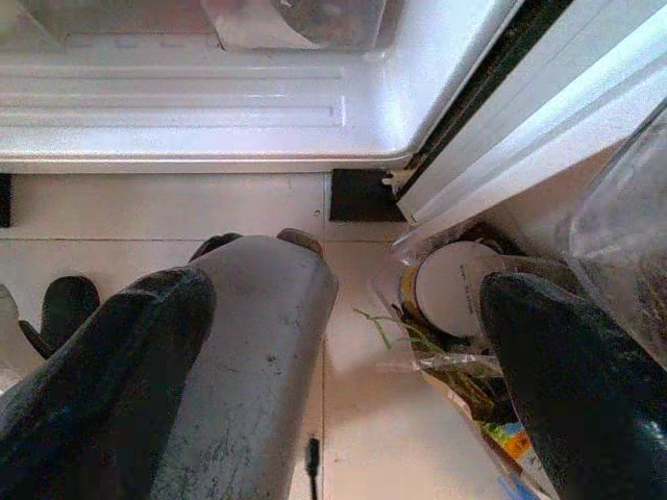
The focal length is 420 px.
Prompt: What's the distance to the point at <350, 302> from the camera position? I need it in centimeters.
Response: about 56.7 cm

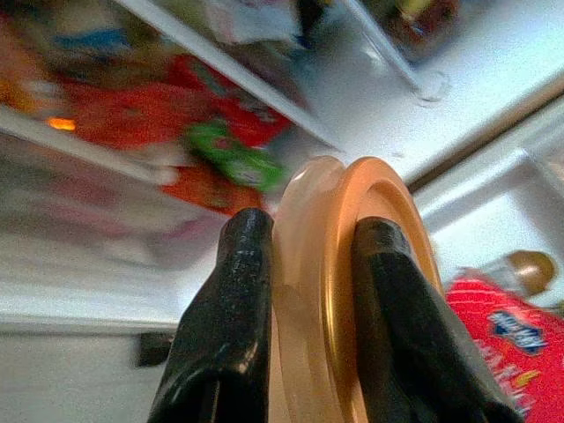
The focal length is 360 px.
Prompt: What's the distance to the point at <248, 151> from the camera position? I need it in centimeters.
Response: about 56.6 cm

